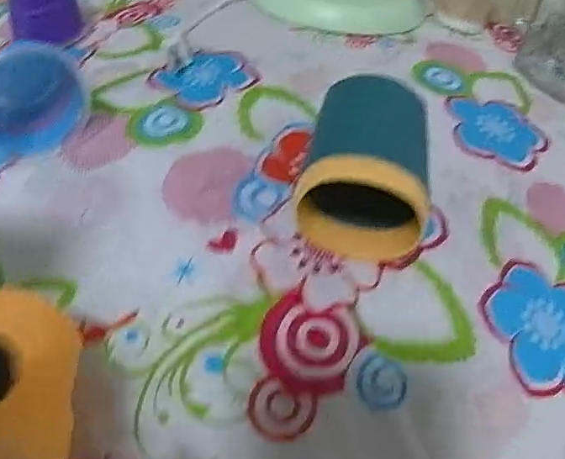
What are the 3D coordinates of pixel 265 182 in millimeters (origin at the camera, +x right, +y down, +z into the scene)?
(-10, -28, 305)

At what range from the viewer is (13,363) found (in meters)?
0.126

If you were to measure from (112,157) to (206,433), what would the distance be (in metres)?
0.186

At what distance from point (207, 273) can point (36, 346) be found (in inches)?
3.99

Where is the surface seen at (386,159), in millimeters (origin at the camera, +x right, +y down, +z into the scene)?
(49, -34, 241)

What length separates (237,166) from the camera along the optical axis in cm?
31.1

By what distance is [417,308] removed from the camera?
0.835 ft

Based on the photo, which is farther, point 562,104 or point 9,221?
point 562,104

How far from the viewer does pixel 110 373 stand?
21.8 centimetres

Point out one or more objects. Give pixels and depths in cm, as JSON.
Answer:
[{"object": "teal cup", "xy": [365, 160], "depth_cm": 23.8}]

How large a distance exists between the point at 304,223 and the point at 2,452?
177mm

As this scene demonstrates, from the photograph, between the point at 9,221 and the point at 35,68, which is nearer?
the point at 9,221

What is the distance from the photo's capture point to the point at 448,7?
1.568ft

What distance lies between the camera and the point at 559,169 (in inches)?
13.76

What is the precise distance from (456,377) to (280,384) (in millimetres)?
85

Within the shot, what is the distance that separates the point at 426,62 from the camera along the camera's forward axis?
42.5 cm

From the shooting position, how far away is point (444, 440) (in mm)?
209

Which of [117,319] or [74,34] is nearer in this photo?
[117,319]
